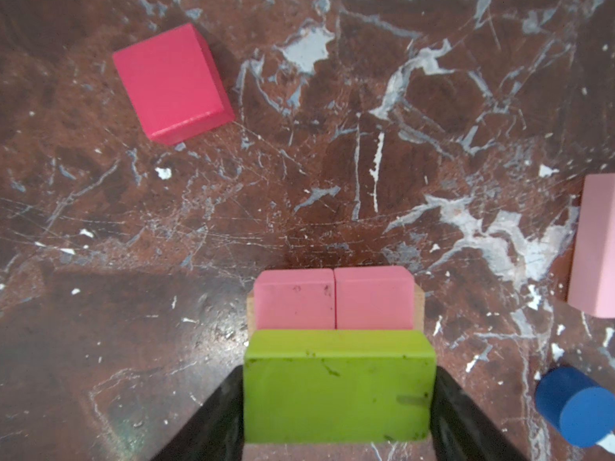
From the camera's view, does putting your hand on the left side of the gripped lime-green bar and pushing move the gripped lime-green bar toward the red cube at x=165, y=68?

No.

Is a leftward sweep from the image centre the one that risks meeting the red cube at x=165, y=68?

Yes.

